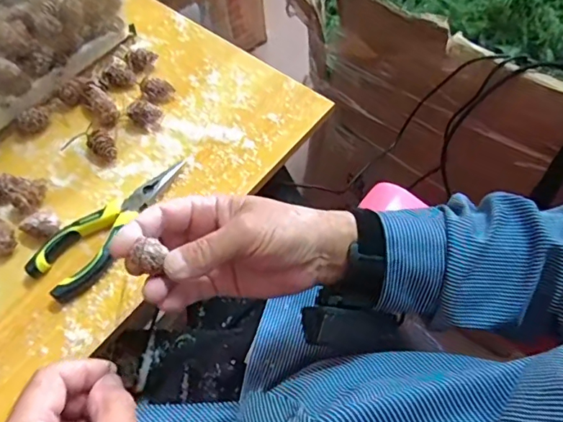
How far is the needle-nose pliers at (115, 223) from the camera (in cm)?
44.5
